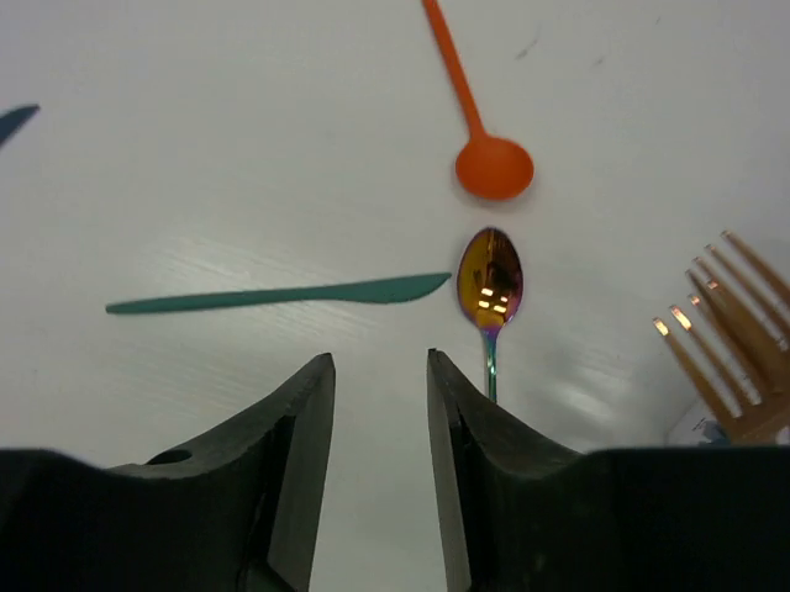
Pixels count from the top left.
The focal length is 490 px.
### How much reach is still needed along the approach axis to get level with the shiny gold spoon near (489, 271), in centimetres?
9

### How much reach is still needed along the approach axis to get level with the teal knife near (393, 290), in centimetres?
9

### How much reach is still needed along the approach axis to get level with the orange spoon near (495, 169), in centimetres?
14

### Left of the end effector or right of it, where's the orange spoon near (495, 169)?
right

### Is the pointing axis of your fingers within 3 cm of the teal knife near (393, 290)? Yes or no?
No.

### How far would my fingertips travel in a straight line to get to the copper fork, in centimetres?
10

